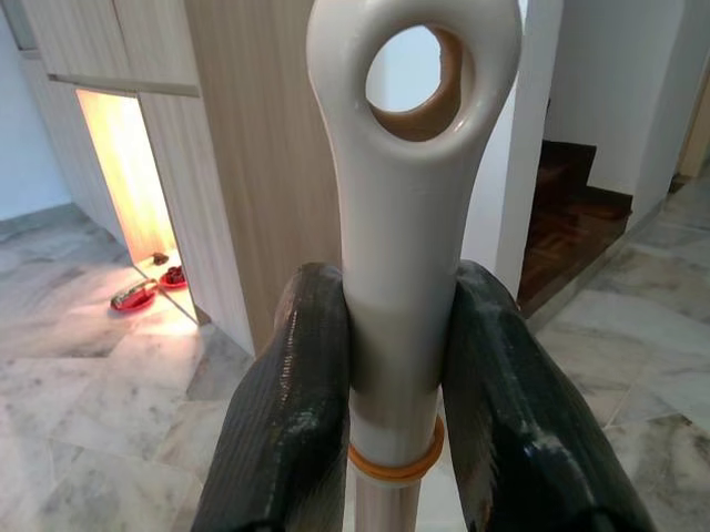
(1) camera distance: pixel (168, 397) less than pixel (135, 460)?
Solution: Nope
(2) Report the depth value at pixel (511, 147). No need to be exact.
Solution: It's about 37 inches away.
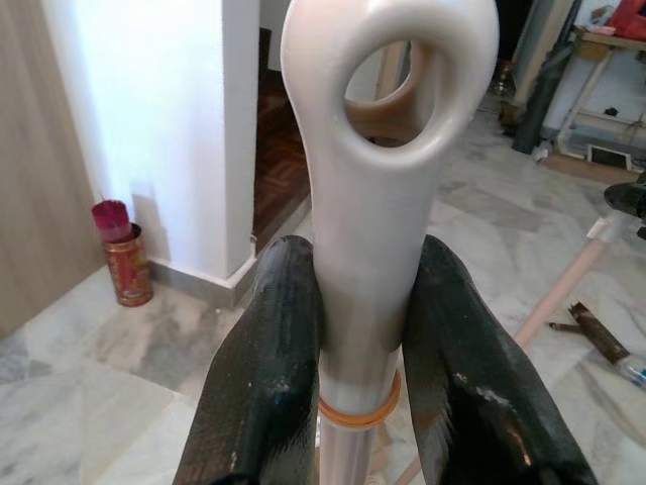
(3) camera distance: pixel (129, 268) less than pixel (316, 162)?
Solution: Nope
(4) Report the depth value at pixel (31, 132). No need to be exact.
Solution: It's about 36 inches away.
